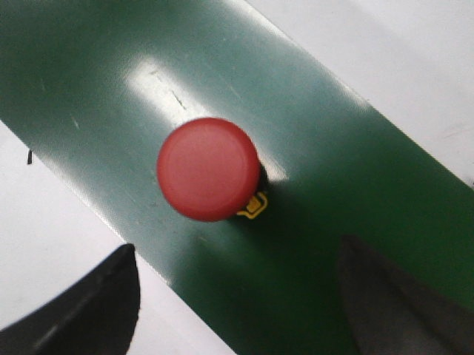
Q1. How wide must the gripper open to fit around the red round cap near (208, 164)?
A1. 3.4 cm

